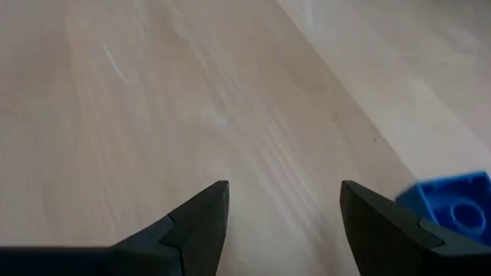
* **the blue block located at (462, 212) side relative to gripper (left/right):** right
